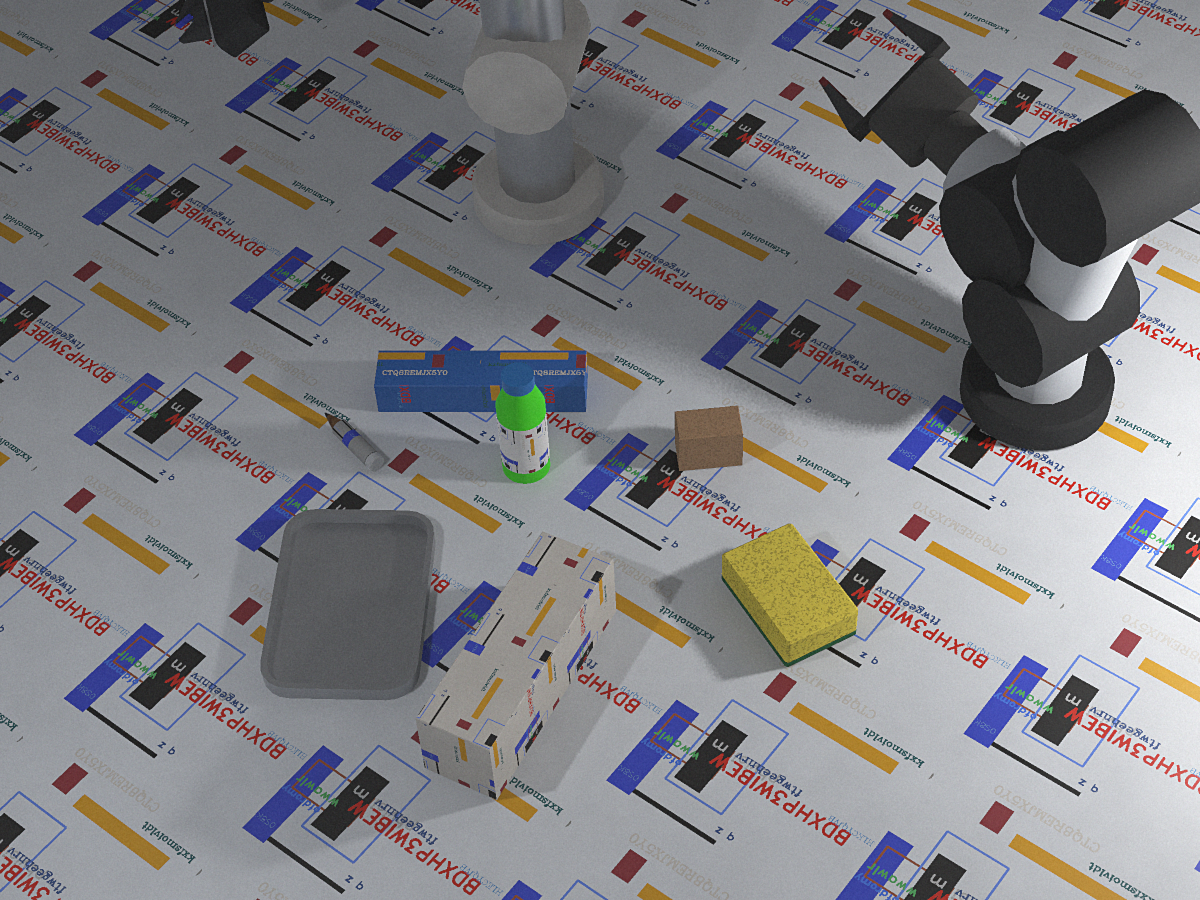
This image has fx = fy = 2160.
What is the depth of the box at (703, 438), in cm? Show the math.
Physical size: about 6.3 cm
Edge pixels: (675, 441), (742, 435)
Size in pixels = sqrt((742 - 675)^2 + (441 - 435)^2) = 67 px
Distance = focal length * physical size / size in pixels = 2160 * 6.3 / 67 = 203.1 cm
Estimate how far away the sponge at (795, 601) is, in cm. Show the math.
Physical size: about 11.9 cm
Edge pixels: (751, 541), (828, 647)
Size in pixels = sqrt((828 - 751)^2 + (647 - 541)^2) = 131 px
Distance = focal length * physical size / size in pixels = 2160 * 11.9 / 131 = 196.2 cm
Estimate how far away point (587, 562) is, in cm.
187.7
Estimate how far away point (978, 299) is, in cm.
197.4
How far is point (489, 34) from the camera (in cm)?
208.3
